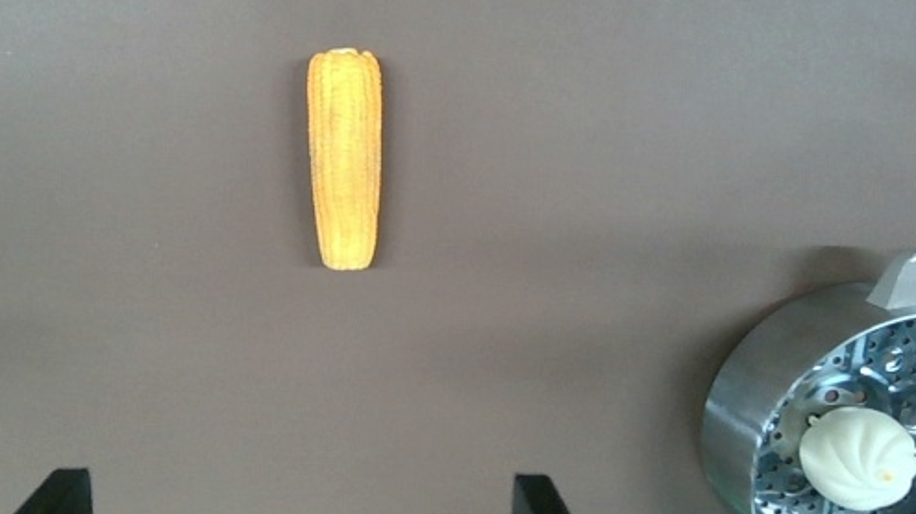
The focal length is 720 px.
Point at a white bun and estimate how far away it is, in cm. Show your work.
Position in the image: (857, 455)
Edges: (859, 407), (859, 511)
Apparent size = 511 - 407 = 104 px
Actual size ≈ 7.9 cm
Distance = focal length × actual size / apparent size = 720 × 7.9 / 104 = 54.7 cm
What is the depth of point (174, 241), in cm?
54.5
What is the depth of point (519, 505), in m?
0.143
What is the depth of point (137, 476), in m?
0.584
